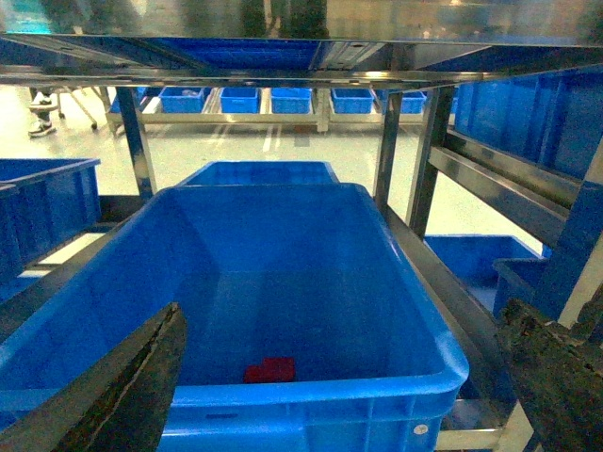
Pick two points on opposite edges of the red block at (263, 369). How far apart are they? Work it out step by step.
Physical size ≈ 5.7 cm
Opposite edges: (244, 371), (294, 368)
Size in pixels = √((294 - 244)² + (371 - 368)²) = 50 px
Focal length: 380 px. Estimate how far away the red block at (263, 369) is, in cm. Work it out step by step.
Depth = focal length · physical size / size in pixels = 380 · 5.7 / 50 = 43.3 cm
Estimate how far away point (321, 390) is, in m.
0.228
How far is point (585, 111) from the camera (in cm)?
54.2
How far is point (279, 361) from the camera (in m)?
0.450
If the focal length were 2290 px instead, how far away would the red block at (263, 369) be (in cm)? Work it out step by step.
Depth = focal length · physical size / size in pixels = 2290 · 5.7 / 50 = 261.1 cm
